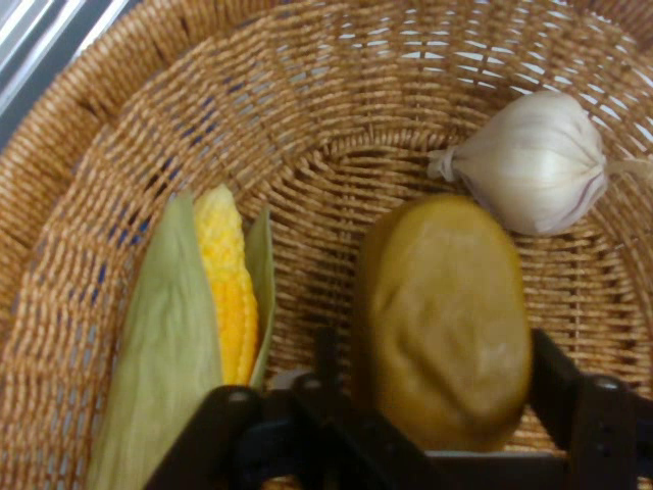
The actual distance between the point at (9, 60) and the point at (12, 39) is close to 1 cm.
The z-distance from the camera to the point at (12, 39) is 28 cm.
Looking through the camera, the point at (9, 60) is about 28 cm away.
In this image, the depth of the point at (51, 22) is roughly 29 cm.
